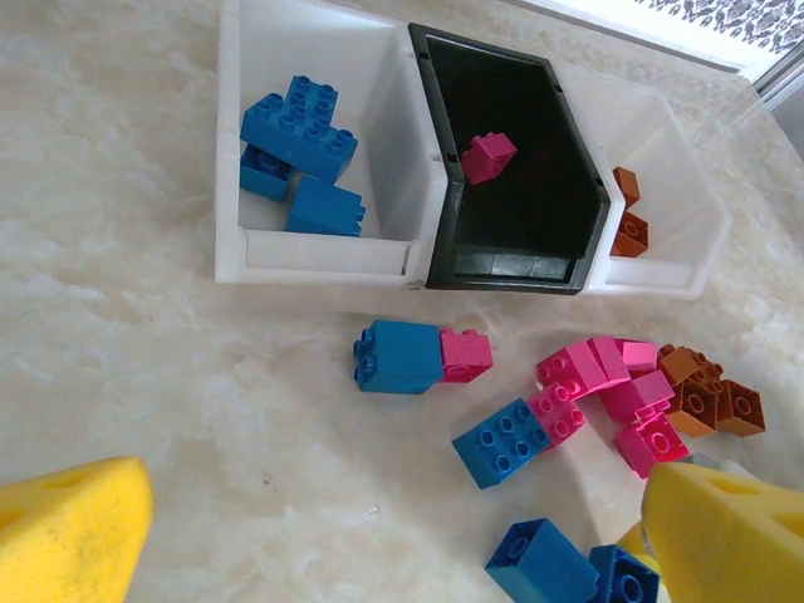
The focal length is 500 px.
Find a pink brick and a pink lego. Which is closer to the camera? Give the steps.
Pink brick: pixel (651, 442), depth ≈ 31.3 cm
Pink lego: pixel (467, 358), depth ≈ 28.3 cm
Depths: 28.3 < 31.3
Closer: pink lego
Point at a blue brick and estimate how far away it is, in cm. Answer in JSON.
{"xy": [537, 565], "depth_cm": 24.0}
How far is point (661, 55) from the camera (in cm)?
66.0
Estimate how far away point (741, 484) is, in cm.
8.0
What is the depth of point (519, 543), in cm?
26.2
